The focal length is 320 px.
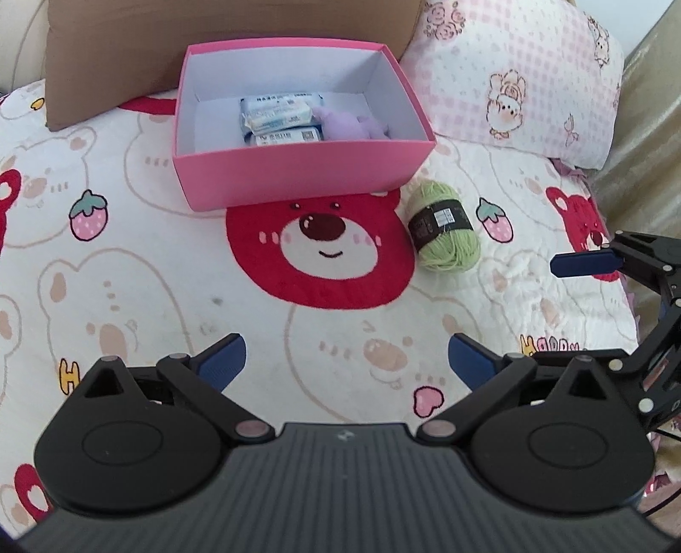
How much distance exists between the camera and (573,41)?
0.40m

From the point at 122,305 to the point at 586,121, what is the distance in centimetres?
91.3

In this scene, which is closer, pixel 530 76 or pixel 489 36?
pixel 489 36

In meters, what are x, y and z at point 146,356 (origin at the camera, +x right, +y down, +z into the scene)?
(-0.200, 0.095, 0.266)

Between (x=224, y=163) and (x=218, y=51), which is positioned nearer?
(x=224, y=163)

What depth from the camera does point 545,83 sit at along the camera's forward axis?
45.8 cm

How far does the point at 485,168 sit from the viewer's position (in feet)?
1.61

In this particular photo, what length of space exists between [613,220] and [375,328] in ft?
3.08

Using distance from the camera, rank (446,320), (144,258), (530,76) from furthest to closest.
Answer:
(530,76), (446,320), (144,258)

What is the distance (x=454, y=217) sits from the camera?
0.35 m

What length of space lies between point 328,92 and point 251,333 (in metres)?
0.38

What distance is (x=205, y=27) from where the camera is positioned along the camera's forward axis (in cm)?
31.8

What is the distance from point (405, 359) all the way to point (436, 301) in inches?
3.32

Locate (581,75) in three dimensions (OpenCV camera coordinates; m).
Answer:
(0.513, -0.404, 0.449)

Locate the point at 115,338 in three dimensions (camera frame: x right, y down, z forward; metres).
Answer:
(-0.240, 0.080, 0.263)

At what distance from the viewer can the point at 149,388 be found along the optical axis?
8.1 centimetres

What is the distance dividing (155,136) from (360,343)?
0.39m

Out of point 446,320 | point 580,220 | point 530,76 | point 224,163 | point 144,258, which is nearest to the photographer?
point 224,163

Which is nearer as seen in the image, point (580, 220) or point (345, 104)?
point (345, 104)

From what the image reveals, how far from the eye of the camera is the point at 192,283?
31.2 centimetres

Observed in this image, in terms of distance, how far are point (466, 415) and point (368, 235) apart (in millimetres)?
331

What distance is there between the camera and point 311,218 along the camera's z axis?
0.37m

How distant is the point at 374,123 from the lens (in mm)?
419
